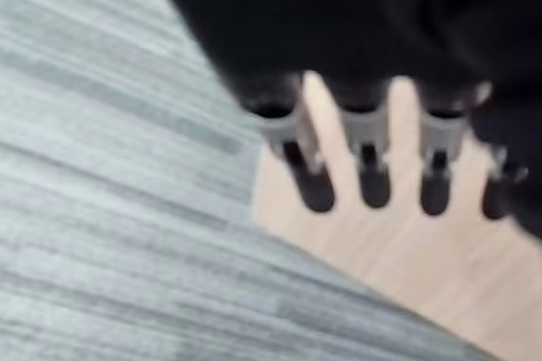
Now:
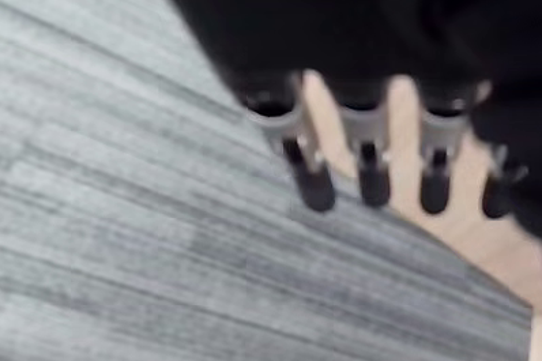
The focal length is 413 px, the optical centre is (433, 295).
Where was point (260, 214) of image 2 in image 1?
[249, 316]
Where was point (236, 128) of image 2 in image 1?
[221, 234]
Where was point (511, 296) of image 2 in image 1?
out of view
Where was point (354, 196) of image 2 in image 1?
[344, 287]
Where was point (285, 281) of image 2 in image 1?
out of view
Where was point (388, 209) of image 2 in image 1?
[379, 296]
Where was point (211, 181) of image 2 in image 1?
[197, 289]
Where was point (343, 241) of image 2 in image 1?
[336, 334]
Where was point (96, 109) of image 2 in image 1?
[77, 230]
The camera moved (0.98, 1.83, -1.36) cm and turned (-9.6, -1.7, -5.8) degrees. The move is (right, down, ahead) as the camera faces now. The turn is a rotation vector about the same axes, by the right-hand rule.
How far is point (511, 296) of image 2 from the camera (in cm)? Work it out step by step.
Match in image 1: out of view, so can't triangulate
Depth ≈ 59.6 cm
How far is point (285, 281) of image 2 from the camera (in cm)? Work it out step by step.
Match in image 1: out of view, so can't triangulate
Depth ≈ 45.2 cm
